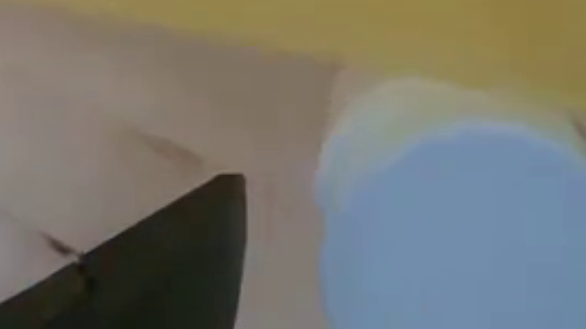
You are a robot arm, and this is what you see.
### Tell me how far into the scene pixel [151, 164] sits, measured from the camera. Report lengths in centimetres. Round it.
Close to 16 cm.

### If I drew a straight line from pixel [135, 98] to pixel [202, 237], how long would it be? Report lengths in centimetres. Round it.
I get 7 cm.

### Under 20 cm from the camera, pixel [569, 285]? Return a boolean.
true

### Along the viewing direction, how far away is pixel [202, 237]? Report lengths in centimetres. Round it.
8 cm, roughly.

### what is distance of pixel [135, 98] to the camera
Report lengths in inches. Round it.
I'd estimate 6 in.

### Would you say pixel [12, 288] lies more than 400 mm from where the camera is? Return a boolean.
false

